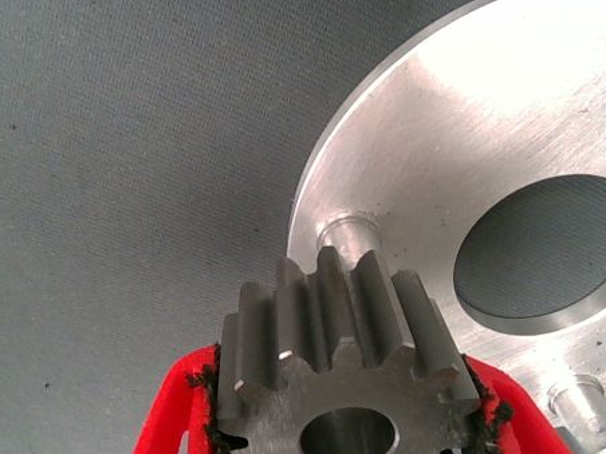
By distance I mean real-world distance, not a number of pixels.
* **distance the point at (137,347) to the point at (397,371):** 10 cm
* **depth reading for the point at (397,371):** 7 cm
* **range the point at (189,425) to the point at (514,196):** 10 cm
